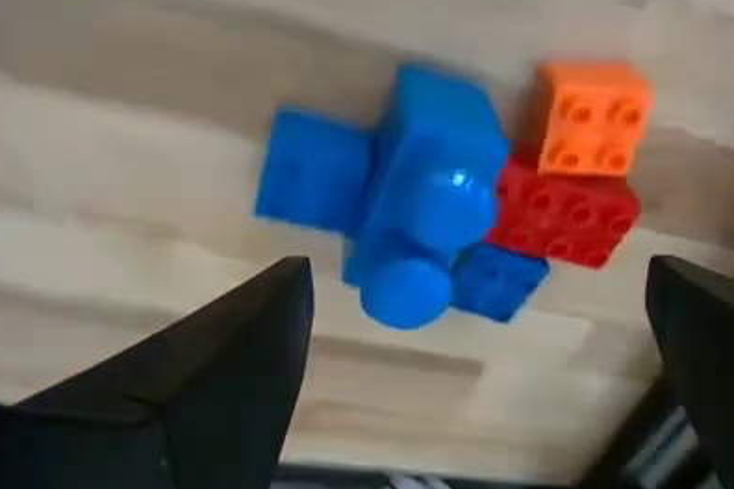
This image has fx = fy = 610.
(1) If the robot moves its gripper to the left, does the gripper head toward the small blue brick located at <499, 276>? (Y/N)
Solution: N
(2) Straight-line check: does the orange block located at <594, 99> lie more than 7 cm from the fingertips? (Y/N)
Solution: Y
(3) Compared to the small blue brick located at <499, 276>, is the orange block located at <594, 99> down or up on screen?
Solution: up
